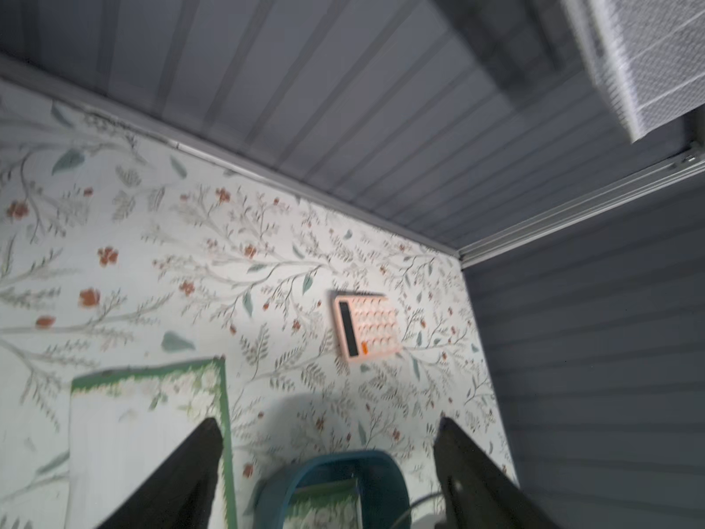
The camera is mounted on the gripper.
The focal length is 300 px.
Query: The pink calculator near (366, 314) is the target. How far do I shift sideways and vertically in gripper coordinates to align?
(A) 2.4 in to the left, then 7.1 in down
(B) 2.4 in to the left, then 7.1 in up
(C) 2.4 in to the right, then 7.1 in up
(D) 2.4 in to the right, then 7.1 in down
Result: (D)
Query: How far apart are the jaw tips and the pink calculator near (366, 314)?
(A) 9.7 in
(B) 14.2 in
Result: (B)
